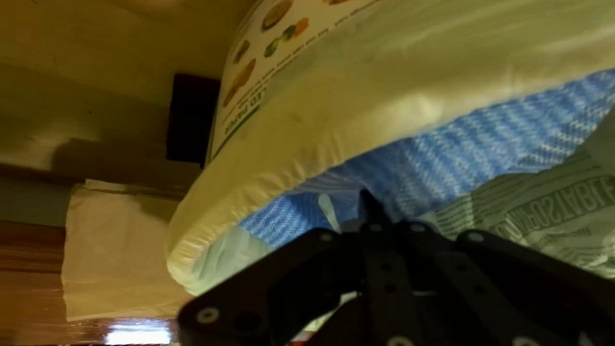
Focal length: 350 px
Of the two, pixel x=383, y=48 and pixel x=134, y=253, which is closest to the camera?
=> Pixel x=383, y=48
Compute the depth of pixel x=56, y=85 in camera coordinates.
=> 33.4 cm
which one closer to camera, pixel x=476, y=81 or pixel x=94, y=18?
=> Pixel x=476, y=81
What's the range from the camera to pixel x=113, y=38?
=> 30.3 cm
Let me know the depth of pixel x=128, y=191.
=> 31.3 cm
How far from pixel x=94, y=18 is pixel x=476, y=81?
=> 30.5 cm
